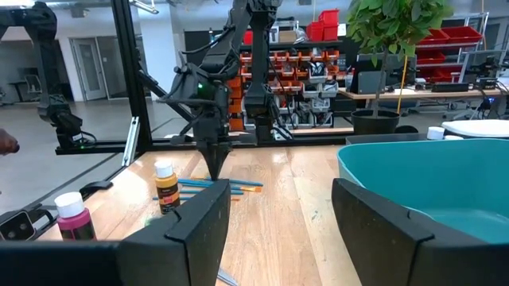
Could you estimate how far the white cap at pixel (69,203) is from the fingertips of the gripper (m)? -> 0.250
